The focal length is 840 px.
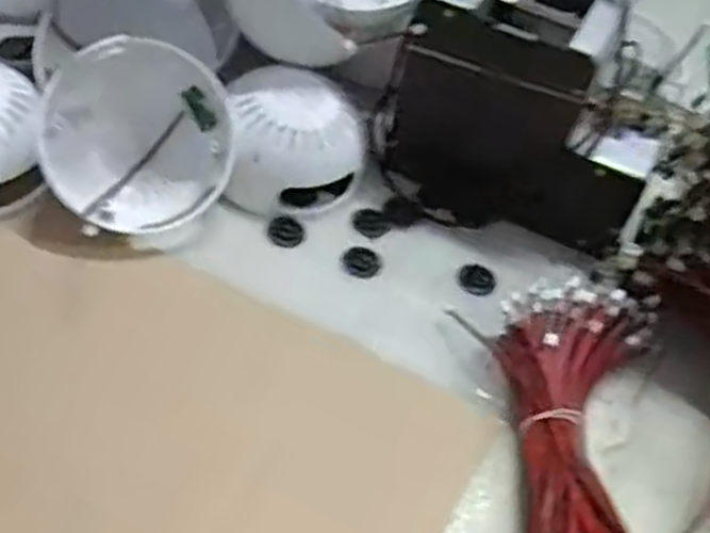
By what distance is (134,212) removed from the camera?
0.525 m

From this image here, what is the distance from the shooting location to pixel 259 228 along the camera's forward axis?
0.545m

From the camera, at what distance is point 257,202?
541mm

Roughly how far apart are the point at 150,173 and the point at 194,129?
0.150ft

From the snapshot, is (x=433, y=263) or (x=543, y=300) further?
(x=433, y=263)

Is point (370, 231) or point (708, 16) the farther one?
point (708, 16)

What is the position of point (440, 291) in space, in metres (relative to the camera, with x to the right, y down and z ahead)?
(0.054, 0.016, 0.534)

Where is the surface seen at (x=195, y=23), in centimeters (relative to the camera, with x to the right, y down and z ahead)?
(-10.9, -16.5, 56.9)

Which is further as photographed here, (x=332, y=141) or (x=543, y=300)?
(x=332, y=141)

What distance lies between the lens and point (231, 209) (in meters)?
0.545

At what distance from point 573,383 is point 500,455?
56 mm

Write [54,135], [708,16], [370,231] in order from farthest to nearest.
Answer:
[708,16] → [370,231] → [54,135]

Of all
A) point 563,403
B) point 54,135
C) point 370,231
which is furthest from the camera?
point 370,231

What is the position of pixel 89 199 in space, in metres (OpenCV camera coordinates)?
(-0.161, -0.041, 0.506)

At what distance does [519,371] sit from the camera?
46.0cm

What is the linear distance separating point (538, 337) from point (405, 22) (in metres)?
0.207

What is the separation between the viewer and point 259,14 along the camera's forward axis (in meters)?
0.531

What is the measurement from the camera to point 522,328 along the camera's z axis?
1.584 feet

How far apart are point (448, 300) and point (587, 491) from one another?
0.158 meters

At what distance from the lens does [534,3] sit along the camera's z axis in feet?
1.785

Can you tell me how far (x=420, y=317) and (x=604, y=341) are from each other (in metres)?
0.109

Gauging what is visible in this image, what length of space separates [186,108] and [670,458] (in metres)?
0.354

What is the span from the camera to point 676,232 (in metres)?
0.499
